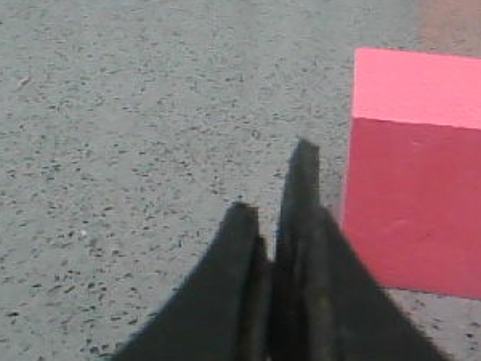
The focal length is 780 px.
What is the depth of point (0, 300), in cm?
24.1
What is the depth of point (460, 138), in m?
0.234
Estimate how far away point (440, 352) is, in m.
0.080
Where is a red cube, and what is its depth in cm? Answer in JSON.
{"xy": [451, 133], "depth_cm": 23.4}
